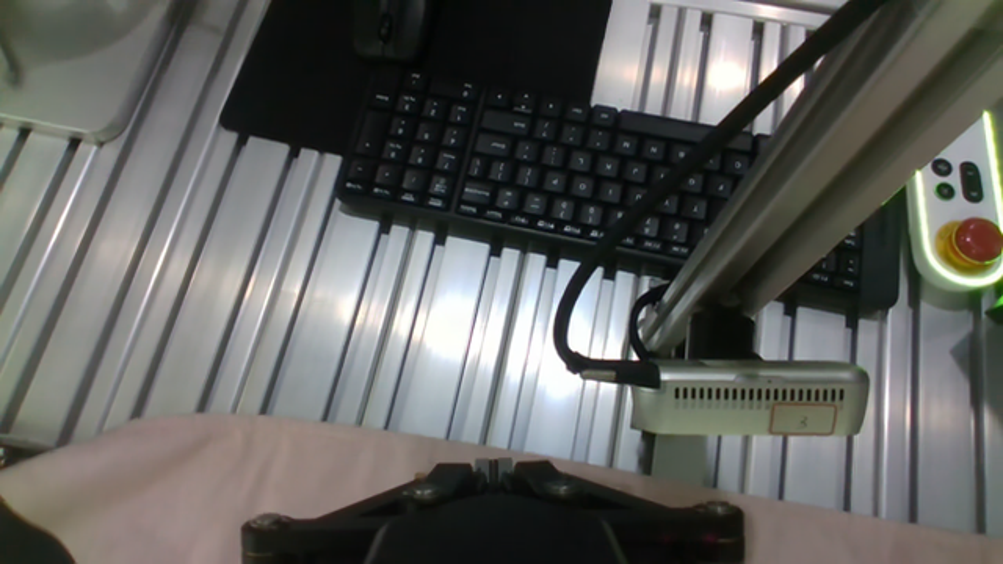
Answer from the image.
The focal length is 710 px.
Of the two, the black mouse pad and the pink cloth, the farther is the black mouse pad.
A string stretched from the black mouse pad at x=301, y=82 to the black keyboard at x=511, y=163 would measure 17.8 centimeters.
